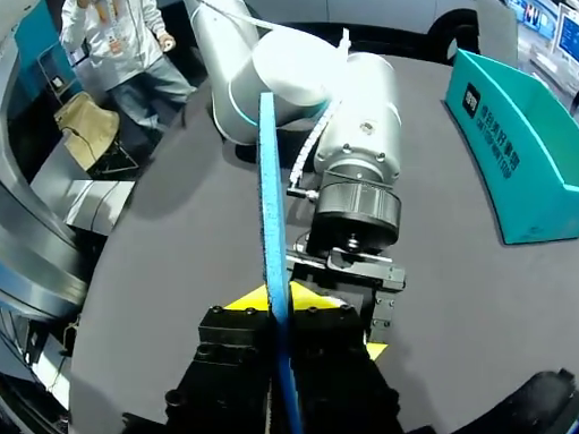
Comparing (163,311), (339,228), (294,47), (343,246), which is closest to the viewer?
(339,228)

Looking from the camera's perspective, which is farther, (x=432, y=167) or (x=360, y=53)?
(x=432, y=167)

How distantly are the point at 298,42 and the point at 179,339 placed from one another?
36.6 centimetres

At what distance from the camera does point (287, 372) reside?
94 mm

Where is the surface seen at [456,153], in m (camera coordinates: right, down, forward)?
(0.299, -0.106, 0.343)

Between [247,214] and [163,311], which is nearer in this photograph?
[163,311]

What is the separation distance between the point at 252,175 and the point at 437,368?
362 millimetres

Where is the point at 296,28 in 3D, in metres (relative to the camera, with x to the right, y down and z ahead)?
(0.085, -1.855, 1.852)

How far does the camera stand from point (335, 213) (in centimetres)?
15.4

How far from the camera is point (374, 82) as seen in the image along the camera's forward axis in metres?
0.24

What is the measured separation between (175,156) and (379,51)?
2443 millimetres

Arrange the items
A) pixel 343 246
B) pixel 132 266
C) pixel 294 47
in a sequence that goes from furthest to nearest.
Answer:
pixel 132 266 > pixel 294 47 > pixel 343 246

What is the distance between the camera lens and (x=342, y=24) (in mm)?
1730

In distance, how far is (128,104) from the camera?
103.2 cm

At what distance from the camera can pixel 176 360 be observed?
221 millimetres

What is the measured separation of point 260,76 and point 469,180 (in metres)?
0.35

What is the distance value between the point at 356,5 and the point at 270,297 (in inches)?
99.04

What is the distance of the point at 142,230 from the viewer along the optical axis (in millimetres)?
318

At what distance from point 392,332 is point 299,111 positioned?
0.27 m

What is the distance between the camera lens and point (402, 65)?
0.54 meters

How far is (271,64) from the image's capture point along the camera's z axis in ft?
0.69

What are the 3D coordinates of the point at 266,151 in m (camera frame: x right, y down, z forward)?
(-0.010, -0.030, 0.106)

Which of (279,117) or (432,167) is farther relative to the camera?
(432,167)
